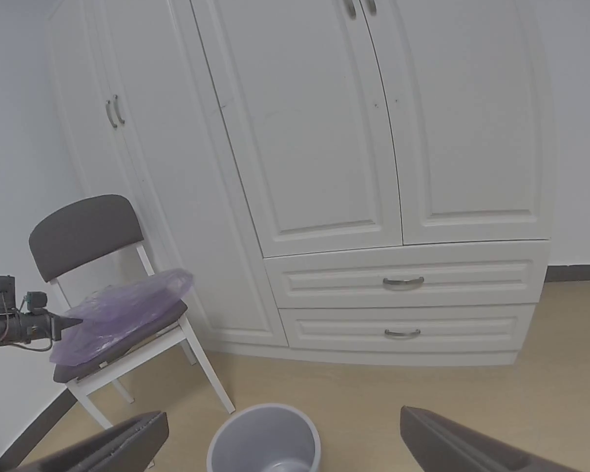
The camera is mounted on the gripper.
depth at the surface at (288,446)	48 cm
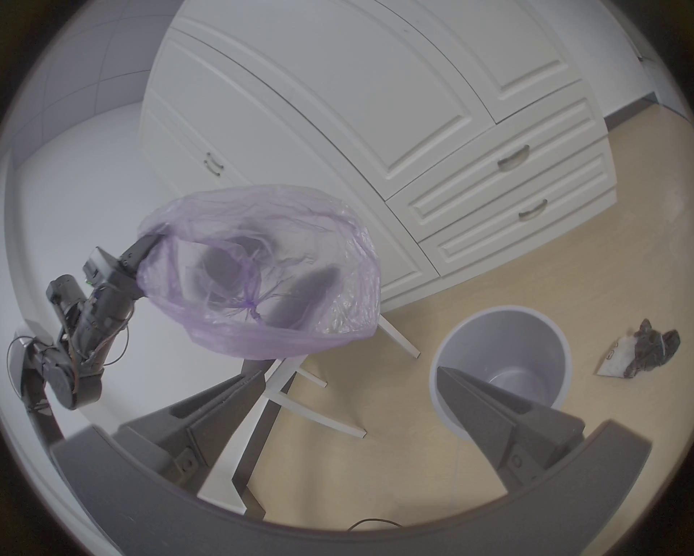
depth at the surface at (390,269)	74 cm
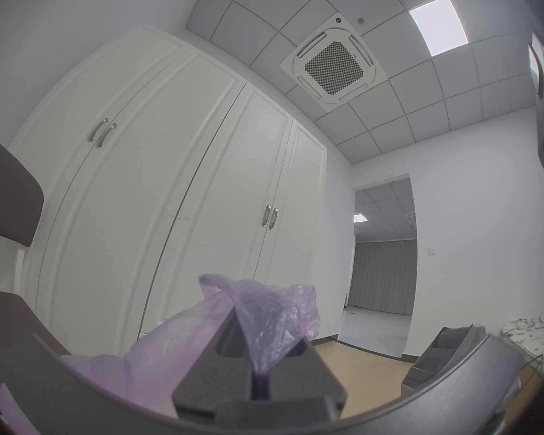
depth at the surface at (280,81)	173 cm
